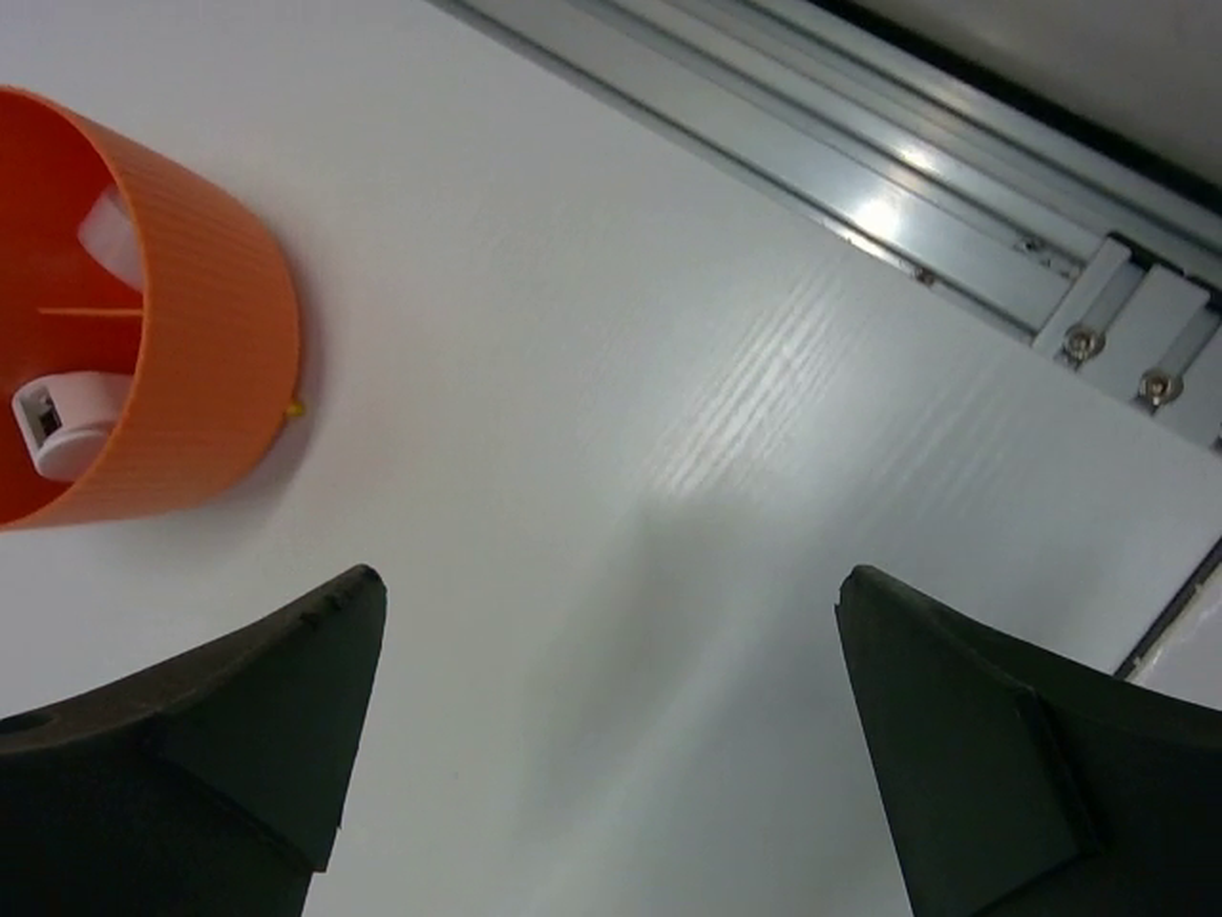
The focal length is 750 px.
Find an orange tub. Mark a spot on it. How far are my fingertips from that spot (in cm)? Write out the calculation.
Where the fingertips would meet: pixel (610, 582), depth ≈ 14.9 cm
Orange tub: pixel (210, 335), depth ≈ 25.5 cm
Ahead = object depth - fingertip depth = 25.5 - 14.9 = 10.6 cm
Right of the fingertips ≈ -13.8 cm
Down from the fingertips ≈ -6.7 cm
Straight-line distance = √(ahead² + right² + down²) = √(10.6² + (-13.8)² + (-6.7)²) = 18.6 cm
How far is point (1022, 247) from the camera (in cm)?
27.4
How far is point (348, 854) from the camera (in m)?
0.320
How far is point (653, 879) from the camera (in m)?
0.289
